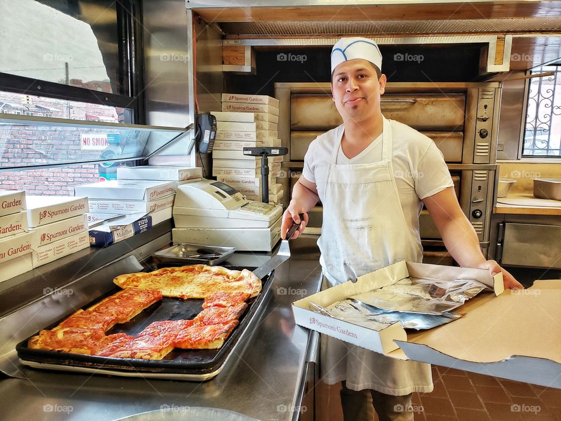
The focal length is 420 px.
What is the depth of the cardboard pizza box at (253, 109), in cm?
296.5
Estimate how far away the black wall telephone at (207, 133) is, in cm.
264.1
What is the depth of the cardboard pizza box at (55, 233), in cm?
151.1
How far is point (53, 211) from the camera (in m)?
1.517
